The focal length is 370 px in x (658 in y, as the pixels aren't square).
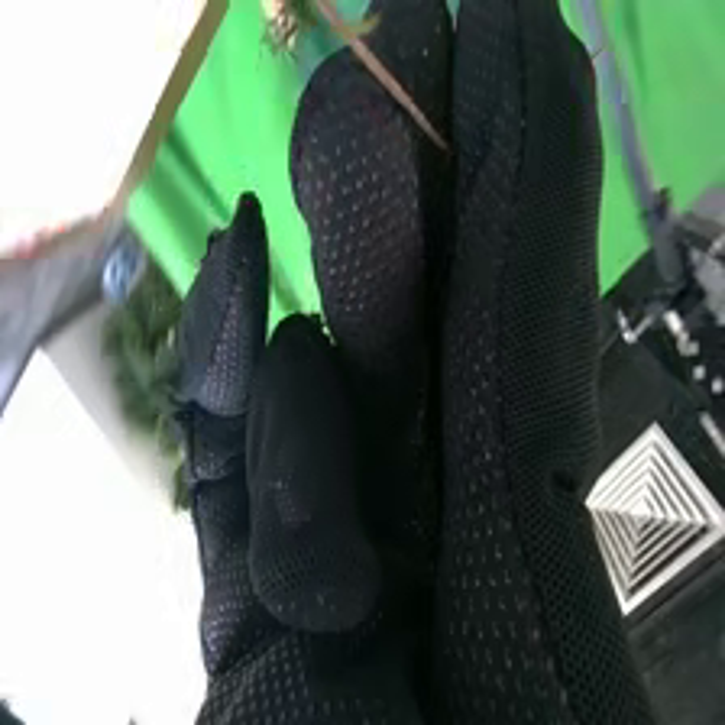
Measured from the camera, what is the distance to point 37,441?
5.667 feet

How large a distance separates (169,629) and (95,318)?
39.78 inches

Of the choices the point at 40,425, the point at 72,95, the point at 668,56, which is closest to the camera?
the point at 72,95

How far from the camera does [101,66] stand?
263 millimetres

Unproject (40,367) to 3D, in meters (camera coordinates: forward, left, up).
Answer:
(1.703, 1.532, -0.022)

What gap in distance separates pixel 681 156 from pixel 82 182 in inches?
62.97

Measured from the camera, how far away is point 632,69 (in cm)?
113.1

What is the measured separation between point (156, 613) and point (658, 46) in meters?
2.581

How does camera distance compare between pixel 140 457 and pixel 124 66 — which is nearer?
pixel 124 66

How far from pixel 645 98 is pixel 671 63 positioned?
83 mm

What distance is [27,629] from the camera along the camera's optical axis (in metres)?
1.783

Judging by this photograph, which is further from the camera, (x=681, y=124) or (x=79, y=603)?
(x=79, y=603)

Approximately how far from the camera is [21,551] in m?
1.746

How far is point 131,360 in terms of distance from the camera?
183.2cm

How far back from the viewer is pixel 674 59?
112.6 cm

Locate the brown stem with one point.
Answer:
(386,72)

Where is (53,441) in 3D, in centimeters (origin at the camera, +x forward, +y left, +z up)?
(174.9, 151.1, -22.5)

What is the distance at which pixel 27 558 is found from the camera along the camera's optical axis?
175.8 centimetres
